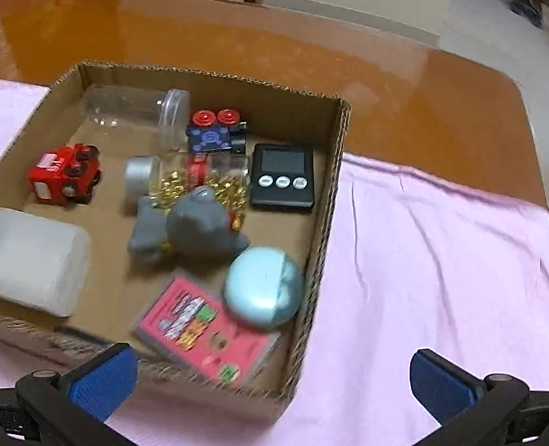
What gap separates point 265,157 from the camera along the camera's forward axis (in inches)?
14.16

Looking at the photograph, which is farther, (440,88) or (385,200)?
(440,88)

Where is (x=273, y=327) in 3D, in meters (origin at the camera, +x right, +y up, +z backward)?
(-0.001, -0.066, -0.263)

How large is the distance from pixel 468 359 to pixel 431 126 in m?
0.261

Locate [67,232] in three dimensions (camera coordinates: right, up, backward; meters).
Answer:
(-0.141, -0.004, -0.264)

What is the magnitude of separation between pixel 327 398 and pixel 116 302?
0.165 metres

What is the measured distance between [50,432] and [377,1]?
2.195 metres

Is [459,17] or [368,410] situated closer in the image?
[368,410]

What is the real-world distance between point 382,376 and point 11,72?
0.546 m

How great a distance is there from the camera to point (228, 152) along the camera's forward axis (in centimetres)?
34.2

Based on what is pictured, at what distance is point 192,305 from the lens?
0.277 meters

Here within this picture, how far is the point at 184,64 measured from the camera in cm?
46.2

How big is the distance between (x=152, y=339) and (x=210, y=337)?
3.9 centimetres

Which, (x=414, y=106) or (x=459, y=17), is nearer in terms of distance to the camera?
(x=414, y=106)

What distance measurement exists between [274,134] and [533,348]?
0.299 m

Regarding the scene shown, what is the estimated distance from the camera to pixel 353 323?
30.6cm

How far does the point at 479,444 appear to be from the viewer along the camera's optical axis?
6.2 cm

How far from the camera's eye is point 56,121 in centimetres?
33.7

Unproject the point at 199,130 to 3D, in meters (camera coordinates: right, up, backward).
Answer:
(-0.063, 0.078, -0.346)

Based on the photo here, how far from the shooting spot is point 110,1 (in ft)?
1.798

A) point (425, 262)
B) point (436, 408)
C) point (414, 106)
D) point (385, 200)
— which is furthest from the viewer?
point (414, 106)

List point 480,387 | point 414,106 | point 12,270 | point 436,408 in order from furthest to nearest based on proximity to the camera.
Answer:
point 414,106
point 12,270
point 436,408
point 480,387

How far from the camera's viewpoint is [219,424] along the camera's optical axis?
0.258m
